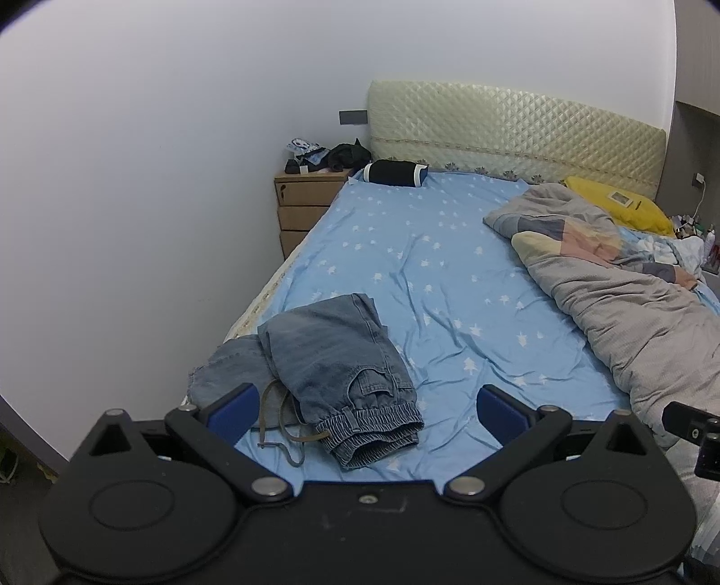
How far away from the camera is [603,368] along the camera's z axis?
630 millimetres

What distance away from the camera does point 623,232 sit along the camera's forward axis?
1153 mm

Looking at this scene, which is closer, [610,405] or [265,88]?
[610,405]

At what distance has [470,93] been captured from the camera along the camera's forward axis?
4.614ft

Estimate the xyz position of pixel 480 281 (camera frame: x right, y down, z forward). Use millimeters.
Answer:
(303, -76, 906)

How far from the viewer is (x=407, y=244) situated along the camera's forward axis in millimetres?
1078

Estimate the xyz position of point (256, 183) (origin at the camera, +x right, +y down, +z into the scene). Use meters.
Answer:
(-0.565, -0.602, 1.475)

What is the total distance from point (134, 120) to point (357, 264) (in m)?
0.862

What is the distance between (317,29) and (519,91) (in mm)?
1155

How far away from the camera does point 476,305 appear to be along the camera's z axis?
82.4cm

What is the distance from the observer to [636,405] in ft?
1.606

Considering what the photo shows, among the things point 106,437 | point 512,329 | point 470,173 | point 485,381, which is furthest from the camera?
point 470,173

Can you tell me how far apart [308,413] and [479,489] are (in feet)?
1.654

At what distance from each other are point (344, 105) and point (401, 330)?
4.974 ft

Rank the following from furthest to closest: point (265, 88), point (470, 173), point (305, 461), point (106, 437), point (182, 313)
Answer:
point (470, 173) > point (265, 88) > point (182, 313) > point (305, 461) > point (106, 437)

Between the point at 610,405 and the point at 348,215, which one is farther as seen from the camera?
the point at 348,215

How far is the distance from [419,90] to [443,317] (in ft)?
4.402

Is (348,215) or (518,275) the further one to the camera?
(348,215)

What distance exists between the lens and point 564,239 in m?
0.882

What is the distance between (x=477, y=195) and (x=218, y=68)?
126.8 centimetres

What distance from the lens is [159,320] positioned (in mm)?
1011

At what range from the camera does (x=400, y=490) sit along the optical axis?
59mm

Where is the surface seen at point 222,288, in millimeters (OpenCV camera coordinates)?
(-656, -86, 1356)
